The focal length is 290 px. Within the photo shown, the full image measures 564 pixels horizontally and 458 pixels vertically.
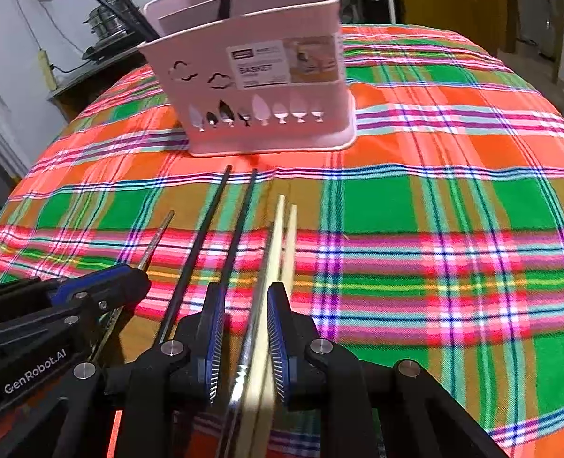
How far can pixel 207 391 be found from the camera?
66 millimetres

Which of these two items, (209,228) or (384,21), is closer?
(209,228)

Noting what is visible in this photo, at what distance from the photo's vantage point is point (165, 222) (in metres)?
0.19

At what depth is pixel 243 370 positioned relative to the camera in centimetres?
12.3

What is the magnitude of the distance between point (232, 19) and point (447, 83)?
227 millimetres

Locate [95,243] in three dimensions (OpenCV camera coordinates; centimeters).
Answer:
(-14.8, 1.2, 19.6)

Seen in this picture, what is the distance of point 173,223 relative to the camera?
19.1 centimetres

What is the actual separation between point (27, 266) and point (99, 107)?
331 mm

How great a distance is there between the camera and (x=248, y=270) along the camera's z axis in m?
0.16

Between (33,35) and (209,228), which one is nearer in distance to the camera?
(209,228)

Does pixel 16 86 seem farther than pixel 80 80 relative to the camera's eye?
No

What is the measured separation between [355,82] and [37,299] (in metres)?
0.33

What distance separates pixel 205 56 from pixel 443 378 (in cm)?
22.9

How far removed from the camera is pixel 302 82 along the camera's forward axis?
173 mm

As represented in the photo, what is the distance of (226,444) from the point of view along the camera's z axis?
0.10 metres

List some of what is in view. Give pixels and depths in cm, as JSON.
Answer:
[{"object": "pink utensil basket", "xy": [259, 88], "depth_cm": 18.2}]

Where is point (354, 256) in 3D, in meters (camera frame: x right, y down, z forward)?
(0.039, 0.015, 0.152)

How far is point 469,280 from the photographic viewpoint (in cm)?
12.7
